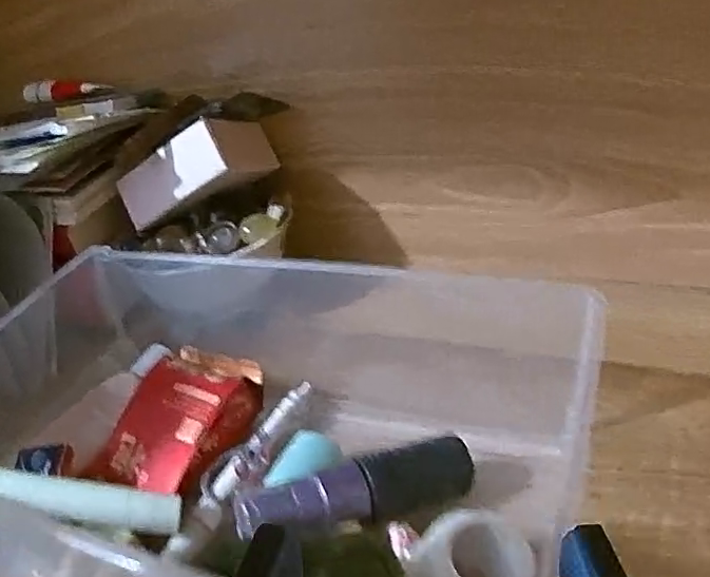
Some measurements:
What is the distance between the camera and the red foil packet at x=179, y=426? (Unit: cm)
27.5 cm, roughly.

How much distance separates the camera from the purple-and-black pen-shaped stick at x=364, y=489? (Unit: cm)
Around 21.9 cm.

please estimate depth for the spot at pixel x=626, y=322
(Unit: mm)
About 345 mm from the camera.

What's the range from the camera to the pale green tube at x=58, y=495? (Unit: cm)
22.0 cm or so.

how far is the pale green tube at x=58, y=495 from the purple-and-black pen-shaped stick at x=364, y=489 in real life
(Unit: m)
Around 0.117 m.

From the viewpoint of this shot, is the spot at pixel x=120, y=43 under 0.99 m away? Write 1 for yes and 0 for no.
1

